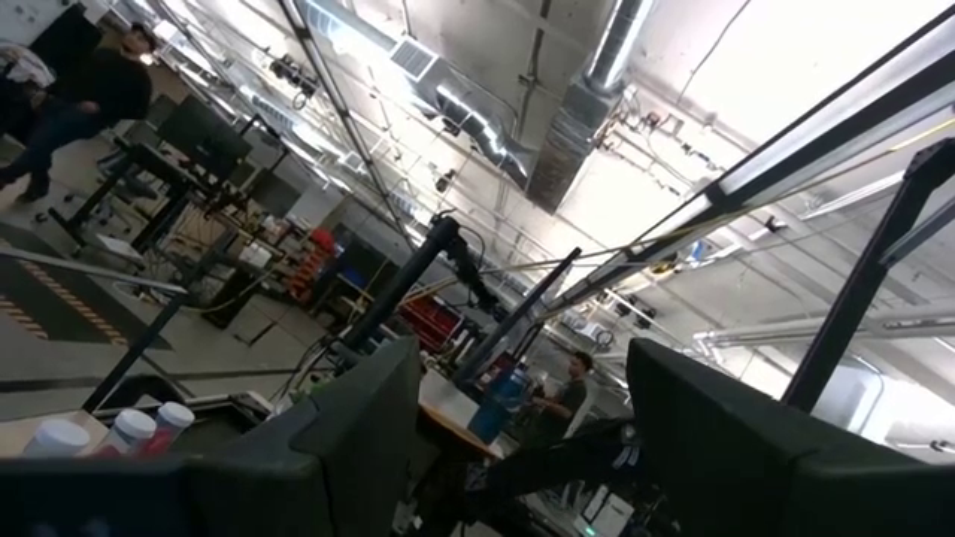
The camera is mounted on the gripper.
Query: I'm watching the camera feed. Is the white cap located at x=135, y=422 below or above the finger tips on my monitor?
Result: below
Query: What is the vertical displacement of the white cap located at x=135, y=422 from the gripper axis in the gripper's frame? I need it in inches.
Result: 6.5 inches down
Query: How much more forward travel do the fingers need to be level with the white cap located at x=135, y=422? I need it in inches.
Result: 7.6 inches
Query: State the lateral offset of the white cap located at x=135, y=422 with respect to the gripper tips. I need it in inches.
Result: 10.4 inches left
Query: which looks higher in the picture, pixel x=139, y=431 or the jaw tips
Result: the jaw tips
